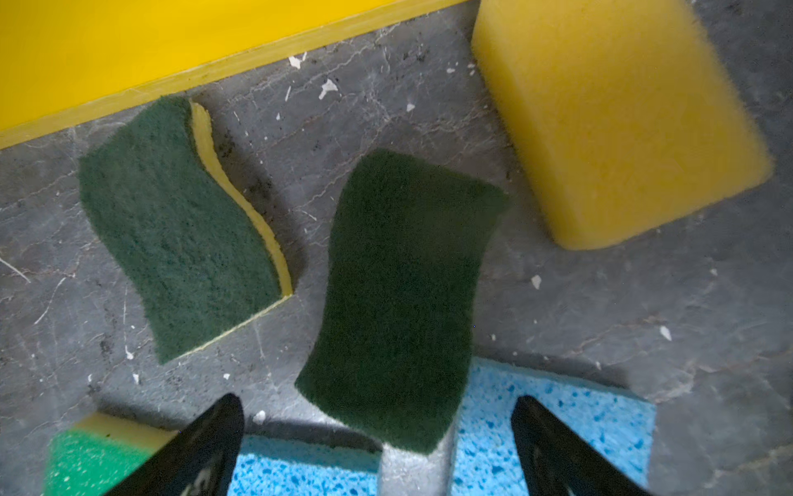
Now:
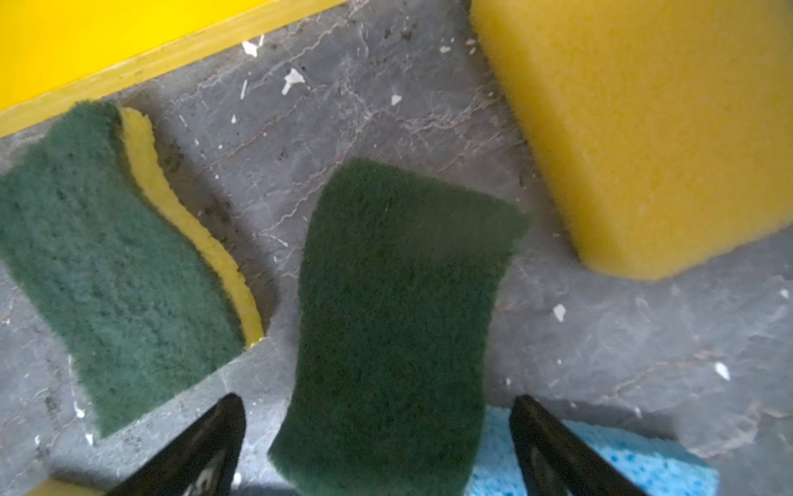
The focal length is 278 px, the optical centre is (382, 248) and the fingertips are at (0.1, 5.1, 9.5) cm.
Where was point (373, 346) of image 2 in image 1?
[387, 292]
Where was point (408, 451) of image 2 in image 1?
[411, 376]
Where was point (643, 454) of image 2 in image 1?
[598, 391]
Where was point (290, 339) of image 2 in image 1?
[315, 296]
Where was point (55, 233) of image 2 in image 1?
[133, 197]
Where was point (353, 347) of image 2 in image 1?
[371, 292]
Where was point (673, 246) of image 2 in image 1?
[617, 222]
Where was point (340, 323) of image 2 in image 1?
[361, 274]
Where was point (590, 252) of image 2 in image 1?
[558, 230]
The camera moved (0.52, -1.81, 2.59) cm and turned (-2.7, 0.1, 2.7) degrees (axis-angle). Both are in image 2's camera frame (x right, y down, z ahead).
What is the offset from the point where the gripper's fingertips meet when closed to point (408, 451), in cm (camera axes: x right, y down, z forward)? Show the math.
Match in image 1: (411, 376)
Lens distortion: small
Without the rotation = (411, 376) rotated by (2.7, -0.1, -2.7) degrees = (416, 359)
Disparity in y = 359 - 451 = -92 px
Pixels from centre = 359 - 248 = 111 px
Depth = (focal length × move down - pixels from centre × move ahead) / disparity = (278 × (-1.81) - 111 × 2.59) / (-92) = (-503.18 - 287.49) / (-92) = -790.67 / (-92) = 8.6 cm
Right of the camera ≈ 0.8 cm
Down from the camera ≈ 5.9 cm
Offset = (right, down, depth) - fingertips = (0.8, 5.9, 8.6) - (0.1, 5.1, 9.5) = (0.7, 0.8, -0.9) cm
Between the fingers? yes
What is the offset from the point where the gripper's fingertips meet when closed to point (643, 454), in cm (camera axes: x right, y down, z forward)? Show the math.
Match in image 1: (598, 391)
Lens distortion: small
Without the rotation = (598, 391) rotated by (2.7, -0.1, -2.7) degrees = (599, 365)
Disparity in y = 365 - 454 = -89 px
Pixels from centre = 365 - 248 = 117 px
Depth = (focal length × move down - pixels from centre × move ahead) / disparity = (278 × (-1.81) - 117 × 2.59) / (-89) = (-503.18 - 303.03) / (-89) = -806.21 / (-89) = 9.1 cm
Right of the camera ≈ 8.6 cm
Down from the camera ≈ 6.3 cm
Offset = (right, down, depth) - fingertips = (8.6, 6.3, 9.1) - (0.1, 5.1, 9.5) = (8.5, 1.2, -0.4) cm
Between the fingers? no
